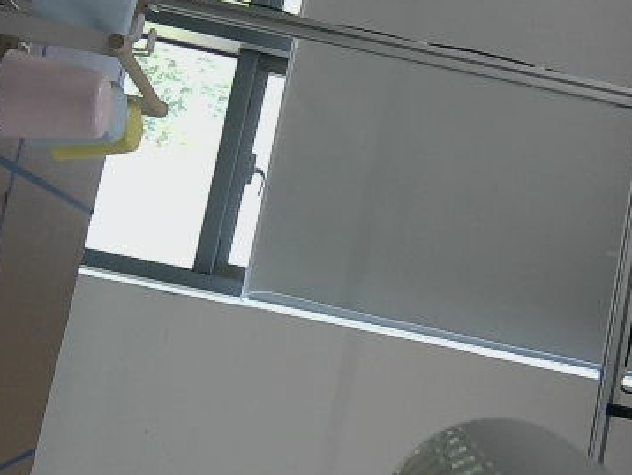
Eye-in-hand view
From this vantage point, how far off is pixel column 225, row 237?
9.0 feet
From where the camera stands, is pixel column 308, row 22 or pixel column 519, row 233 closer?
Pixel column 308, row 22
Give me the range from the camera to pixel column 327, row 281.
8.4 feet
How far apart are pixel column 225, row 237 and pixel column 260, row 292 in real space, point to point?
0.9 feet
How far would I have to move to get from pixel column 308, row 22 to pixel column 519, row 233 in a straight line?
4.6 feet
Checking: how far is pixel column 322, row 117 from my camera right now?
8.5 feet
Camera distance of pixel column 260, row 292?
8.4 feet
